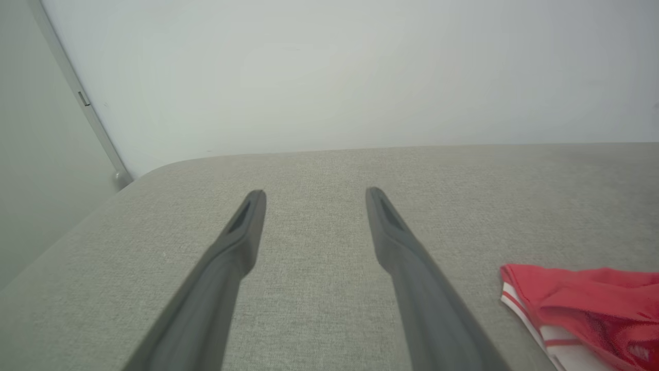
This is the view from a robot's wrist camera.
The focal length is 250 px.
The garment at (582, 294) to the pale wall at (330, 78), how far? A rough figure will do.
=> approx. 546 mm
What is the true 3D distance from point (467, 214) to point (410, 248)? A rough figure will do.
=> approx. 236 mm
How much more distant than the garment at (582, 294) is the pale wall at (330, 78)? A rough figure will do.
=> approx. 426 mm
Point (292, 102) and point (467, 214): which one is nearer to the camera?
=> point (467, 214)
Is the camera more than 500 mm away from point (208, 94)?
=> yes
Would you say point (547, 76) lies more than 1200 mm from where the camera is?
=> no
